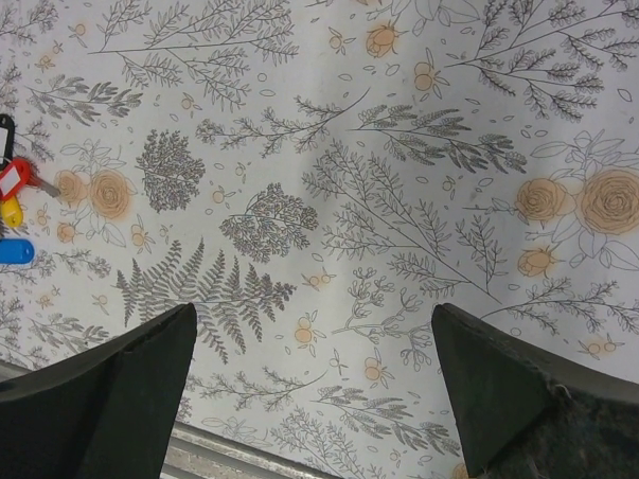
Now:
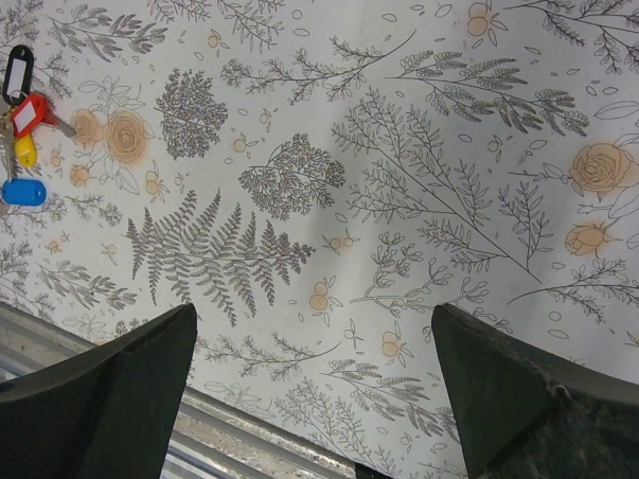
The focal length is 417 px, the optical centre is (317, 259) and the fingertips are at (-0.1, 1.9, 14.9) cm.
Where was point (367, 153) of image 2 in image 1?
[336, 197]
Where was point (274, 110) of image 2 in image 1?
[248, 163]
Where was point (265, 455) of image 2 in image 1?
out of view
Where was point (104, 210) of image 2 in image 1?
[92, 263]
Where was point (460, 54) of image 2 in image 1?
[410, 107]
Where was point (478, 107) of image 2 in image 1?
[431, 152]
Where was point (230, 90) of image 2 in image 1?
[206, 147]
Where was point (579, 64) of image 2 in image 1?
[513, 111]
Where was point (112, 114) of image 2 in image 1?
[95, 174]
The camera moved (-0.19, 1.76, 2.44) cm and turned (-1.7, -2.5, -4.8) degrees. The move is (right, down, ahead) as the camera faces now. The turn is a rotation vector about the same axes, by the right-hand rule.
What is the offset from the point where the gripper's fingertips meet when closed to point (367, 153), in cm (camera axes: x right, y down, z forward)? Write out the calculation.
In image 1: (336, 197)
Lens distortion: small
Corrected for the turn = (336, 197) rotated by (1.7, 2.5, 4.8) degrees = (360, 187)
Disparity in y = 187 - 153 = 34 px
Pixels from centre = 187 - 259 = -72 px
Depth = (focal length · move down - pixels from centre · move ahead) / disparity = (417 · 1.76 - (-72) · 2.44) / 34 = (733.92 - (-175.68)) / 34 = 909.6 / 34 = 26.8 cm
Right of the camera = (x - centre x) · depth / focal length = (367 - 317) · 26.8 / 417 = 3.2 cm
Down from the camera = (y - centre y) · depth / focal length = (153 - 259) · 26.8 / 417 = -6.8 cm
Offset = (right, down, depth) - fingertips = (3.2, -6.8, 26.8) - (-0.1, 1.9, 14.9) = (3.3, -8.7, 11.9) cm
Between the fingers? no
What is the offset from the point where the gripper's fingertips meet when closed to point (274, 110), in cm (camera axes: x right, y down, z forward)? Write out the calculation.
In image 1: (248, 163)
Lens distortion: small
Corrected for the turn = (248, 163) rotated by (1.7, 2.5, 4.8) degrees = (275, 146)
Disparity in y = 146 - 110 = 36 px
Pixels from centre = 146 - 259 = -113 px
Depth = (focal length · move down - pixels from centre · move ahead) / disparity = (417 · 1.76 - (-113) · 2.44) / 36 = (733.92 - (-275.72)) / 36 = 1009.64 / 36 = 28.0 cm
Right of the camera = (x - centre x) · depth / focal length = (274 - 317) · 28.0 / 417 = -2.9 cm
Down from the camera = (y - centre y) · depth / focal length = (110 - 259) · 28.0 / 417 = -10.0 cm
Offset = (right, down, depth) - fingertips = (-2.9, -10.0, 28.0) - (-0.1, 1.9, 14.9) = (-2.8, -11.9, 13.1) cm
Between the fingers? no
